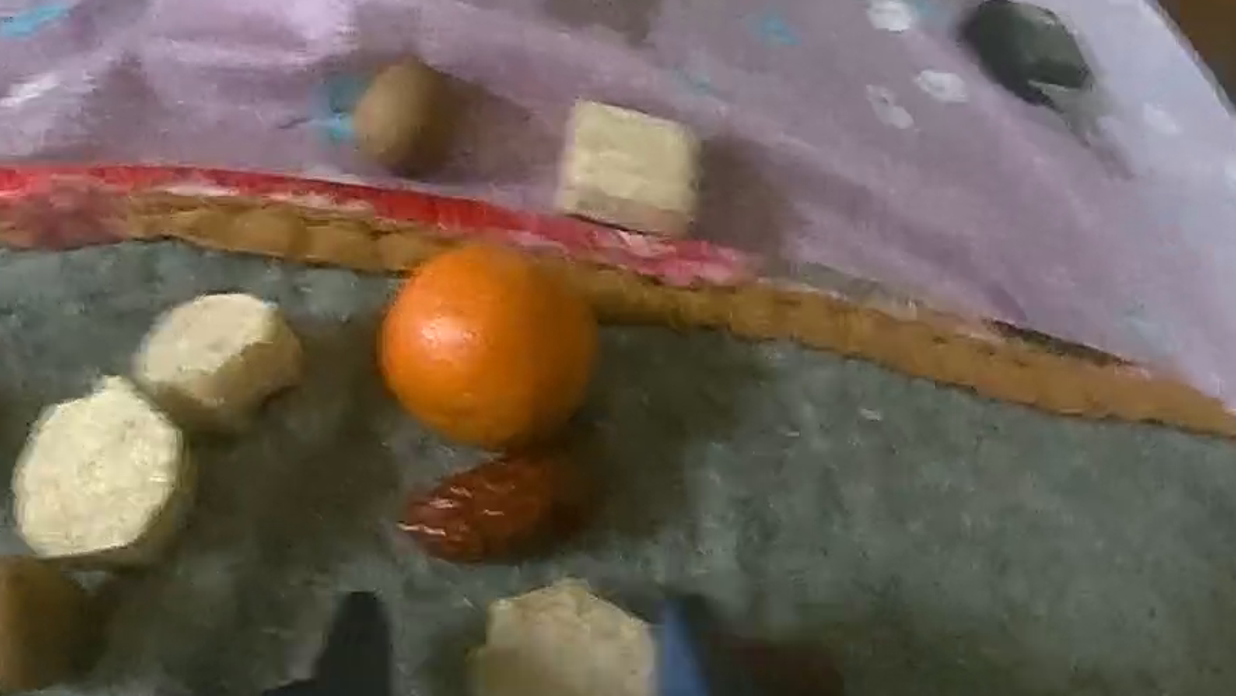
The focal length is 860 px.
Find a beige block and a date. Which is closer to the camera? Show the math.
Beige block: pixel (627, 168), depth ≈ 18.2 cm
Date: pixel (511, 503), depth ≈ 14.2 cm
Compare the depths: 14.2 < 18.2
Answer: date
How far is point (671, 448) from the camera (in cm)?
16.4
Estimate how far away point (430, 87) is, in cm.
18.6
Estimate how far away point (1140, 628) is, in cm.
16.4
